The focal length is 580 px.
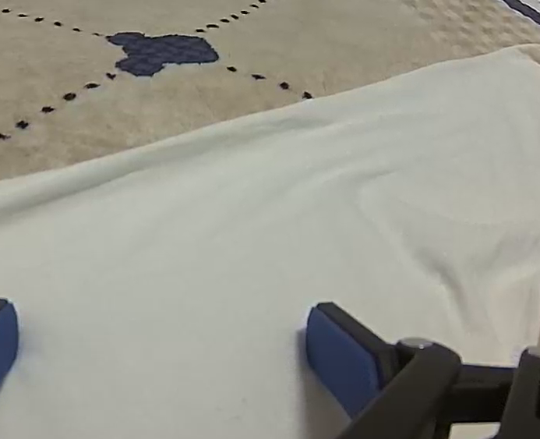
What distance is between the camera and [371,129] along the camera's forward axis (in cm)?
25.1

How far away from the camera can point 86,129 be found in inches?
9.04

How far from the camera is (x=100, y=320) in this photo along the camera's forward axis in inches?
6.18

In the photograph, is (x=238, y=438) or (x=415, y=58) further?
(x=415, y=58)

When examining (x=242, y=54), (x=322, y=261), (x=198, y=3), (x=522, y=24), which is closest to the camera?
(x=322, y=261)

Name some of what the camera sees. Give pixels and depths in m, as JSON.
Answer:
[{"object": "shirt", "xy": [167, 249], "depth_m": 0.182}]

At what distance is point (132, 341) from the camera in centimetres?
15.4

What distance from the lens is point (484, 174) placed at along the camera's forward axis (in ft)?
0.783

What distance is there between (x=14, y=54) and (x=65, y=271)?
6.52 inches

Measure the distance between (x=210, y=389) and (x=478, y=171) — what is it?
0.155 meters

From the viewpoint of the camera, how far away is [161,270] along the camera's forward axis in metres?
0.175

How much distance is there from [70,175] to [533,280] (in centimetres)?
17.1

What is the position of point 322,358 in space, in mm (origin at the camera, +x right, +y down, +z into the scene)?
(14, 35, 143)

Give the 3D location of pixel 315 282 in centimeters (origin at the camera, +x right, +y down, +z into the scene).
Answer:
(1.4, 1.9, 18.0)

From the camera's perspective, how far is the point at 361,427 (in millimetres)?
78

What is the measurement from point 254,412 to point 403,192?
11.2 centimetres

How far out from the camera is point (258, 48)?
317 millimetres

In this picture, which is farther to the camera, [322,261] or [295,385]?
[322,261]
